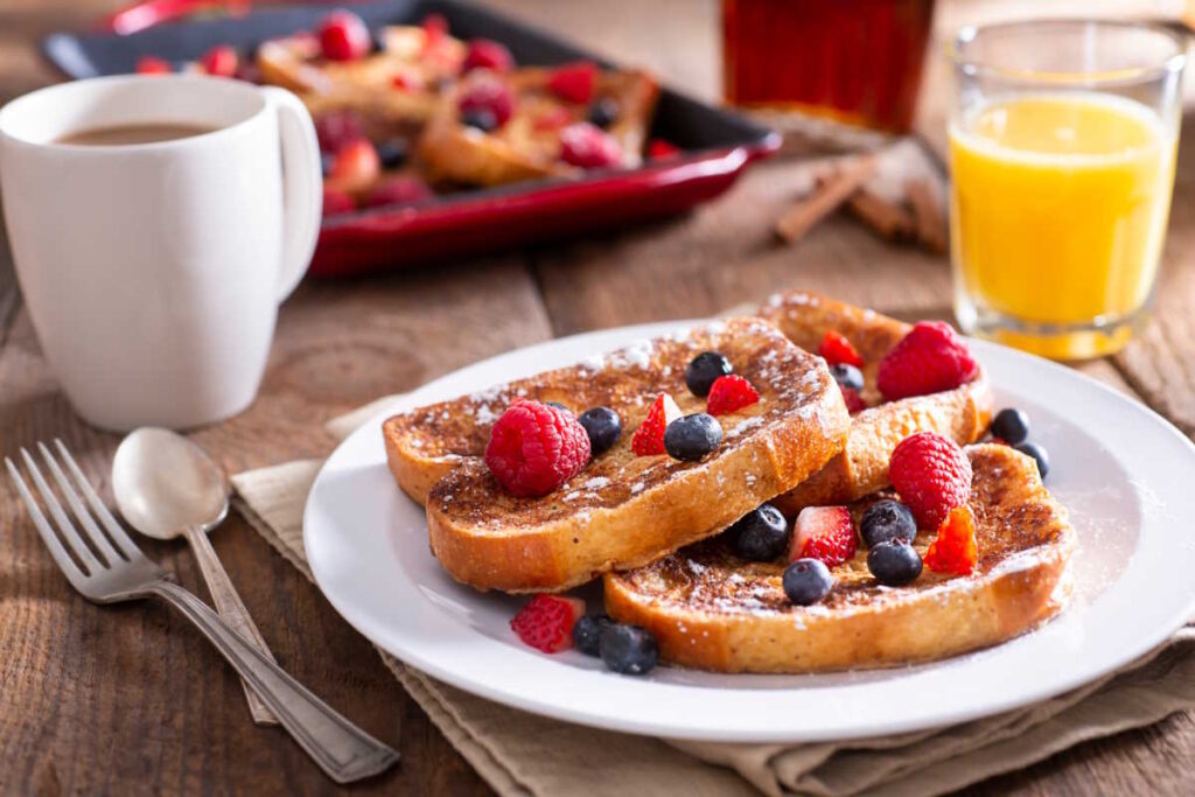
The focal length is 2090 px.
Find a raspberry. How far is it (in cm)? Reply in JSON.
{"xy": [536, 448], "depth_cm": 52.0}
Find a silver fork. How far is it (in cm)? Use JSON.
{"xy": [148, 580], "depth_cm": 53.8}
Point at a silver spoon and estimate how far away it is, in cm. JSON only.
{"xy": [189, 512], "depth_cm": 57.5}
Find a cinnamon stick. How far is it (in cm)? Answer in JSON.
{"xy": [825, 197], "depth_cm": 80.5}
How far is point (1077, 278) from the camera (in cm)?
67.5
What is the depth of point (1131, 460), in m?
0.545
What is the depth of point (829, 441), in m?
0.519
